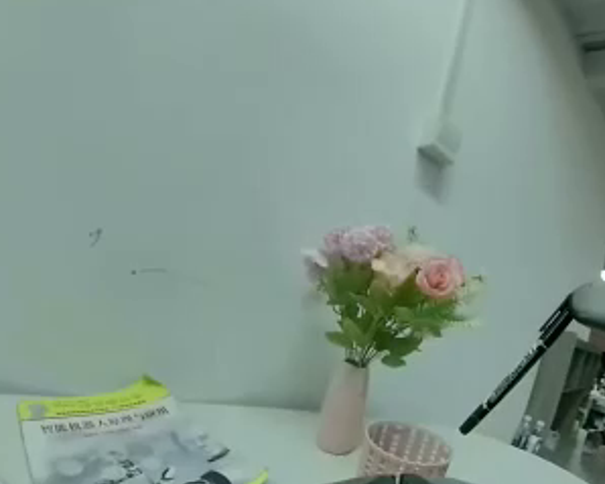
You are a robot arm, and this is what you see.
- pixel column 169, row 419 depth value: 35 centimetres.
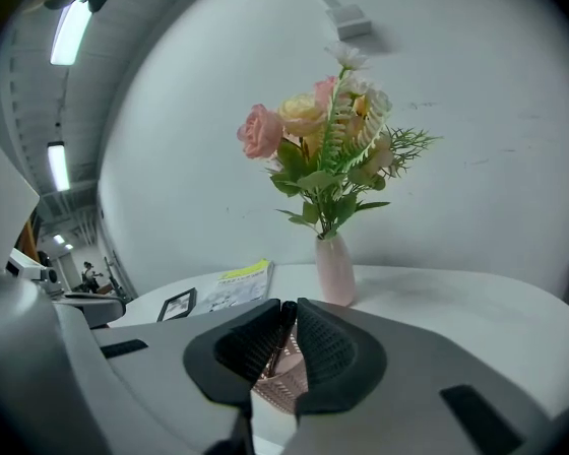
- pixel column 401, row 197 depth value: 30 centimetres.
